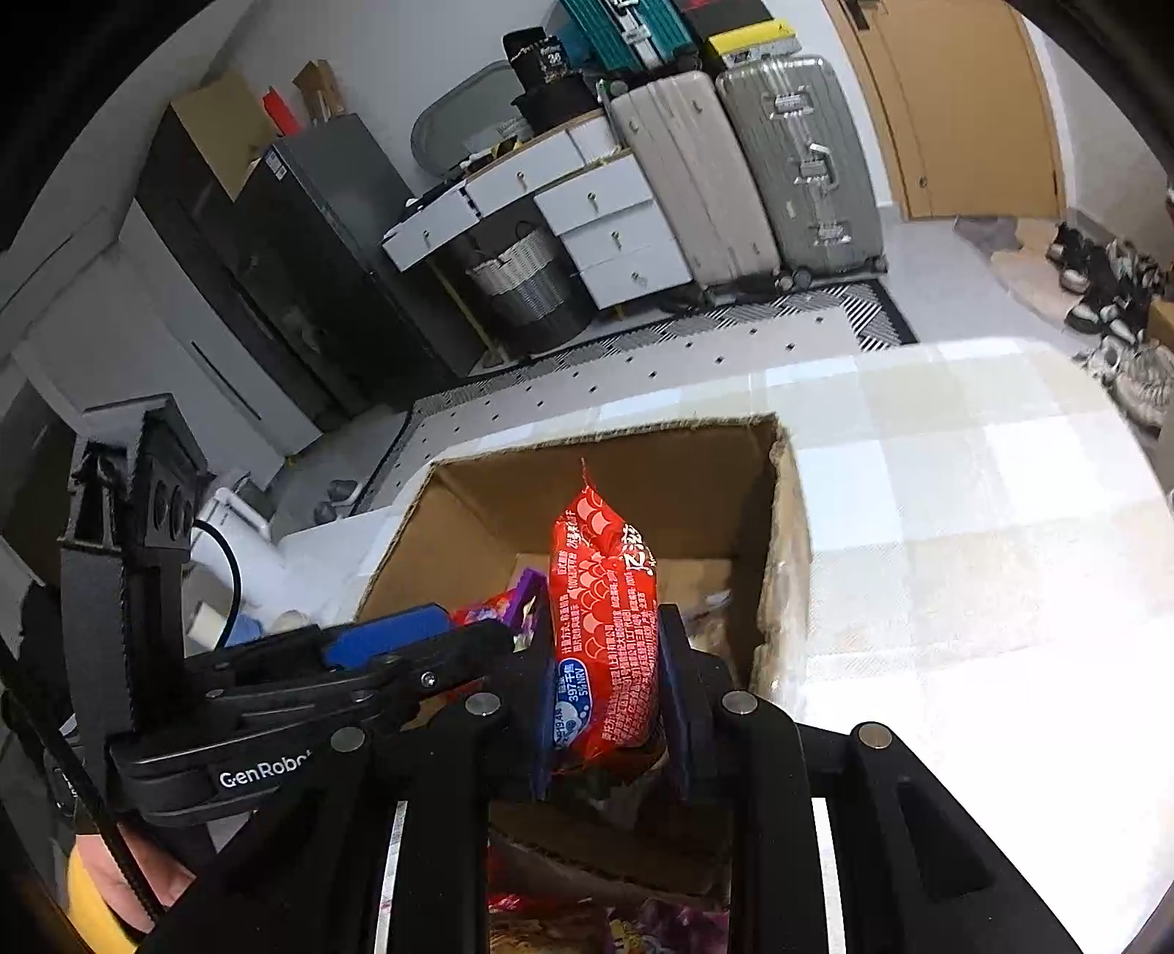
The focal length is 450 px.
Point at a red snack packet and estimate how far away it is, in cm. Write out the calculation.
Position in the image: (604, 617)
Edges: (553, 615), (658, 611)
Apparent span = √((658 - 553)² + (615 - 611)²) = 105 px
Real span ≈ 2.6 cm
Depth = focal length · real span / apparent span = 450 · 2.6 / 105 = 11.1 cm
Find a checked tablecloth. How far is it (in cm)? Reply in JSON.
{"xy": [954, 514], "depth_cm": 20.9}
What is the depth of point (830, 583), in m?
0.228
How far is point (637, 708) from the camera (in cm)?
10.1
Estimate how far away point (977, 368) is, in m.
0.253
